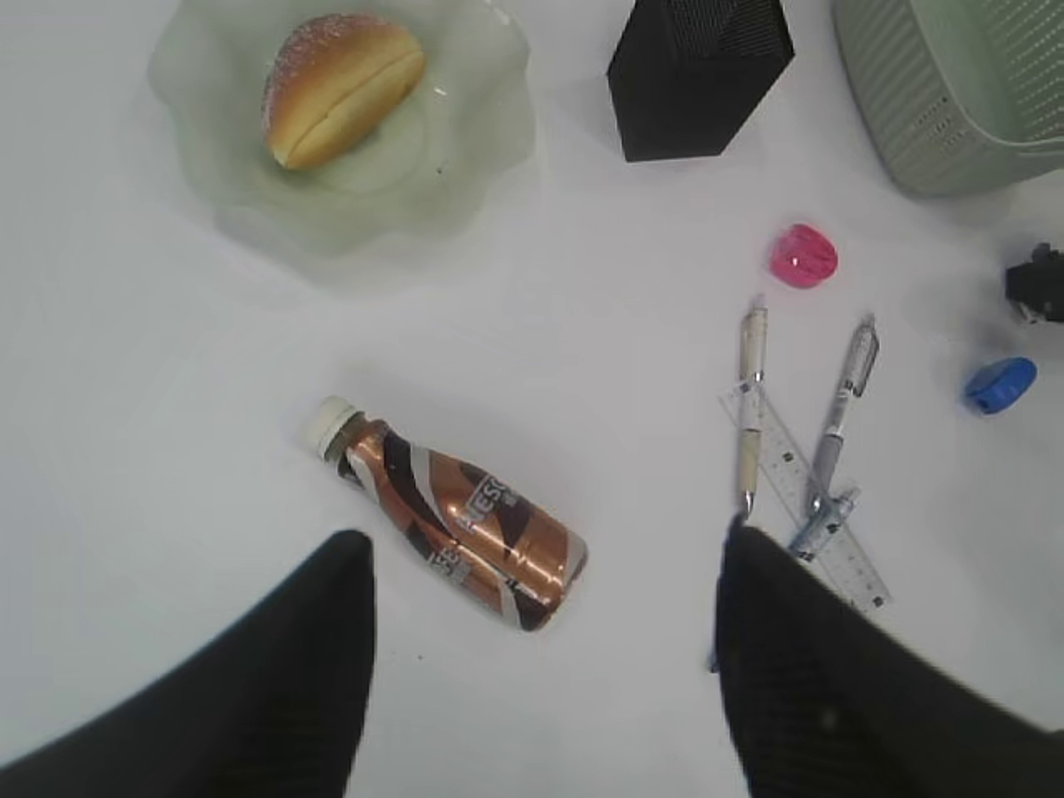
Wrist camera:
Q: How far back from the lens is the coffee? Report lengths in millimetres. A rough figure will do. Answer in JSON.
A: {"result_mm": 417}
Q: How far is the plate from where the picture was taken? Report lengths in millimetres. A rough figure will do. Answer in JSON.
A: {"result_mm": 467}
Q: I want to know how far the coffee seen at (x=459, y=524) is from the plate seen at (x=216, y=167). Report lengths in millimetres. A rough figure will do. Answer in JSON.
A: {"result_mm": 245}
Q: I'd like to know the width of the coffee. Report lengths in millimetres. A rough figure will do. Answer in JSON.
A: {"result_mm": 51}
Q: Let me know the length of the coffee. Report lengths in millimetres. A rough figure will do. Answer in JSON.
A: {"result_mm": 161}
